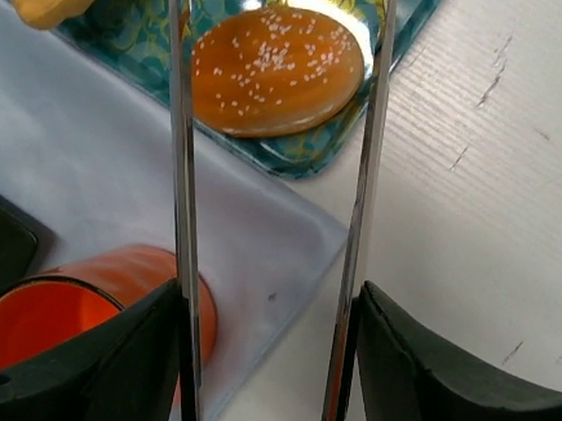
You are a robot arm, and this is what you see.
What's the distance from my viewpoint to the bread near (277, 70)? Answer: about 208 mm
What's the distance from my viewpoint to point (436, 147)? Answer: about 247 mm
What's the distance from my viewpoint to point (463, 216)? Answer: about 248 mm
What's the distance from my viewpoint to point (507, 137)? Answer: about 240 mm
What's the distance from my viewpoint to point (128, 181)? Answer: about 274 mm
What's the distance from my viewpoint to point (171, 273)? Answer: about 254 mm
